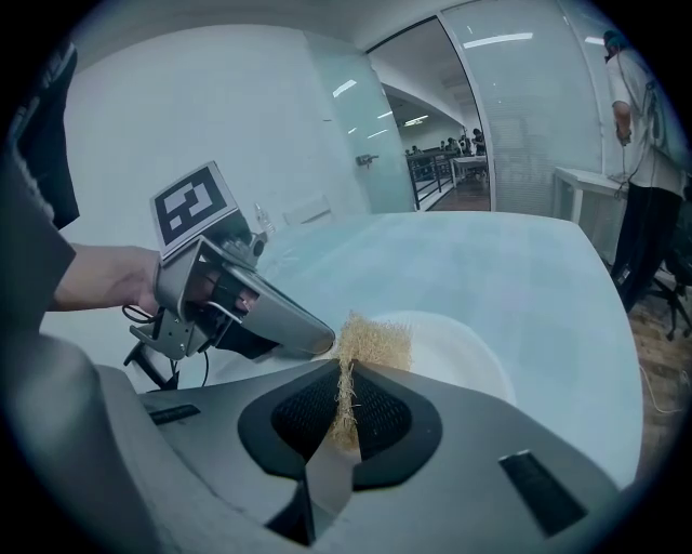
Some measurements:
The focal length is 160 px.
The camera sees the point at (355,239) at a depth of thirty-six centimetres.
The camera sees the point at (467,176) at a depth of three hundred thirty-two centimetres.
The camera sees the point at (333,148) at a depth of ninety-eight centimetres.
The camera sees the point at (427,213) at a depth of thirty-four centimetres.
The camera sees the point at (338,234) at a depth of forty-three centimetres.
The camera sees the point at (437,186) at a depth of two hundred eighty-nine centimetres.
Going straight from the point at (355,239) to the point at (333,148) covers one hundred four centimetres.
